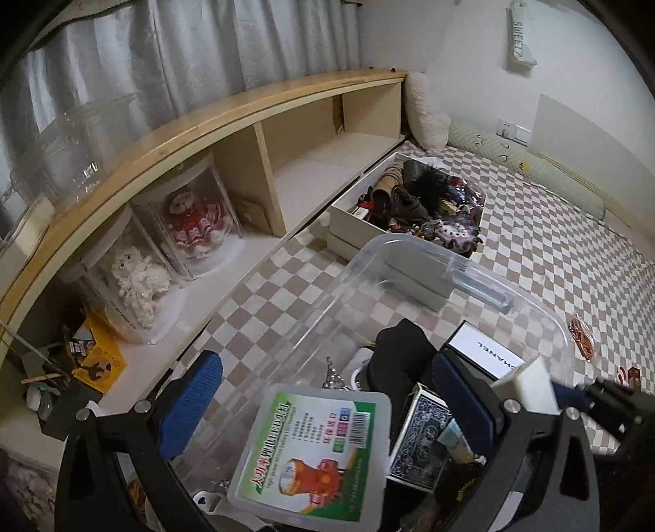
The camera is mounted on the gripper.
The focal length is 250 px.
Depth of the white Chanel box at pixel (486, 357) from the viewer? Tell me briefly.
Its depth is about 8.4 inches.
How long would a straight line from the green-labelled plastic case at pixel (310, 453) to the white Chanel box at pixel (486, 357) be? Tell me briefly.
roughly 8.0 inches
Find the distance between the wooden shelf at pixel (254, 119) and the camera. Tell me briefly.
Close to 10.7 inches.
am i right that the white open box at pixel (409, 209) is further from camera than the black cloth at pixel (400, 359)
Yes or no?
Yes.
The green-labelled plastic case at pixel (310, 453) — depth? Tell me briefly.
4.5 inches, roughly.
